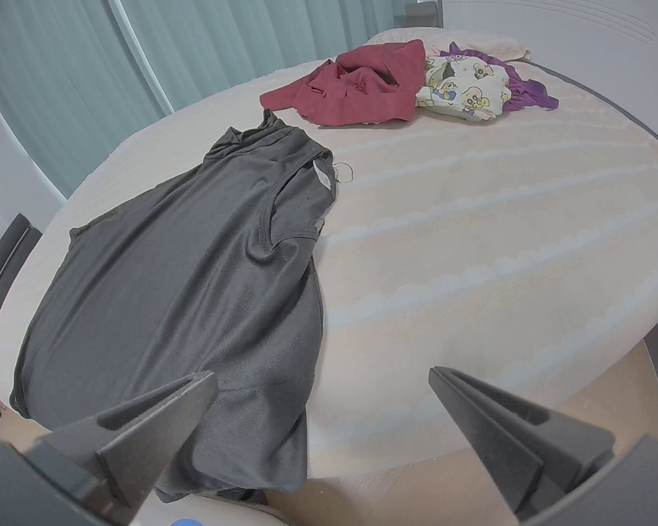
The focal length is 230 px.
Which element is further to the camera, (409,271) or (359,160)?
(359,160)

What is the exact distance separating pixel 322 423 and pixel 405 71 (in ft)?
1.52

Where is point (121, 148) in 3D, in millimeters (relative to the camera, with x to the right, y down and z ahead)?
(-1112, -615, 895)

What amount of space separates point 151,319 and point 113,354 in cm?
6.2

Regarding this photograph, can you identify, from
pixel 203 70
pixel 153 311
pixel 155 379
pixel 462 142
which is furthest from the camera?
pixel 203 70

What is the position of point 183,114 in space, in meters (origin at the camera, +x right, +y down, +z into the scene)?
(-0.673, -0.694, 0.853)

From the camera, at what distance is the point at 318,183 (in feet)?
0.84

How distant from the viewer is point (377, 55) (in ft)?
1.14

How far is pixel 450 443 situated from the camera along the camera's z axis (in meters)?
0.11

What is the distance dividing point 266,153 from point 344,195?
15.8 centimetres

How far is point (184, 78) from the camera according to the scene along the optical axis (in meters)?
1.11

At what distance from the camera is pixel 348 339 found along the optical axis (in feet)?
0.52

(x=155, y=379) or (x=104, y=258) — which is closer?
(x=155, y=379)

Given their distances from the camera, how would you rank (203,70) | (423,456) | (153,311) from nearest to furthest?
(423,456) < (153,311) < (203,70)

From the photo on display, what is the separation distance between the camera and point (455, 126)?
0.30 m

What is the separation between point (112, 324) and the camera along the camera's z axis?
0.20 m

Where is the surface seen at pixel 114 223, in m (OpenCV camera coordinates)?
(-0.398, -0.072, 0.329)

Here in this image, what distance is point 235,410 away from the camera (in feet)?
0.43

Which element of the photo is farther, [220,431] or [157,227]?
[157,227]

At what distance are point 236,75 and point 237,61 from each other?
9.0 cm

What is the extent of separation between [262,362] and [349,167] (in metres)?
0.24

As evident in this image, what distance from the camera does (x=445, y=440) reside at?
11.0cm

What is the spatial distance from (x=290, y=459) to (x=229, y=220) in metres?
0.23
